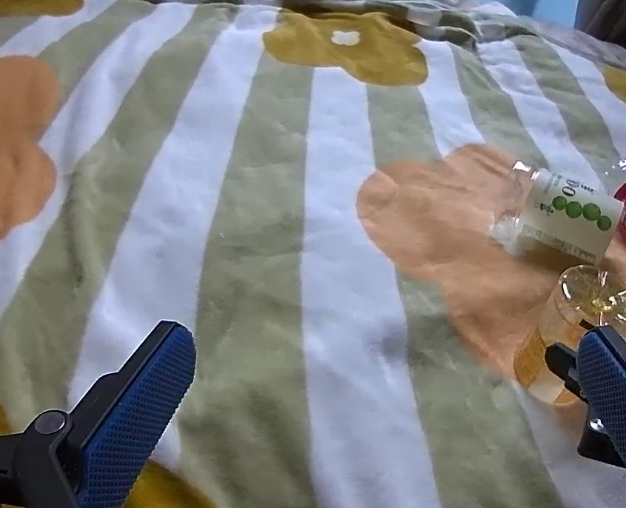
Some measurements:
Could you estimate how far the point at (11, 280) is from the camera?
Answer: About 0.278 metres
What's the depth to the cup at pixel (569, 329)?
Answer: About 0.245 metres
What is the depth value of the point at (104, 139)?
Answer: About 0.399 metres
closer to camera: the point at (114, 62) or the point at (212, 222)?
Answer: The point at (212, 222)
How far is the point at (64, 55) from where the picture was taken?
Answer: About 0.469 metres
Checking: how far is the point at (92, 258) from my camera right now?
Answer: About 0.309 metres
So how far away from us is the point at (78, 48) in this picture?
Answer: About 0.489 metres
